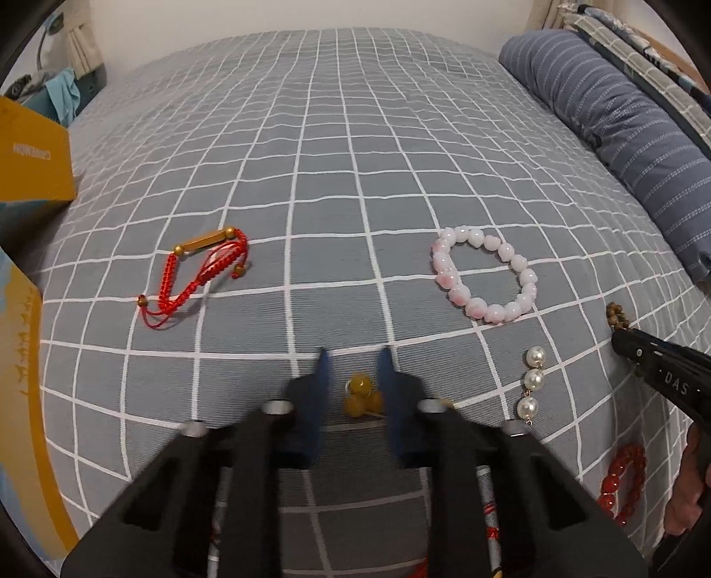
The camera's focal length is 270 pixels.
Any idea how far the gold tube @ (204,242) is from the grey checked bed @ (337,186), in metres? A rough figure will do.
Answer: 0.10 m
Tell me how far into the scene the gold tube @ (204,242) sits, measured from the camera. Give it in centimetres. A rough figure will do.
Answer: 15 cm
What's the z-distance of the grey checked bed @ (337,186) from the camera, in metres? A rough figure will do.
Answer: 0.19 m
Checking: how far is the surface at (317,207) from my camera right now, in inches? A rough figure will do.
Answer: 7 in
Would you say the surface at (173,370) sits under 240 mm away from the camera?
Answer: yes
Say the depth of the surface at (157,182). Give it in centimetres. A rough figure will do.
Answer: 20 cm
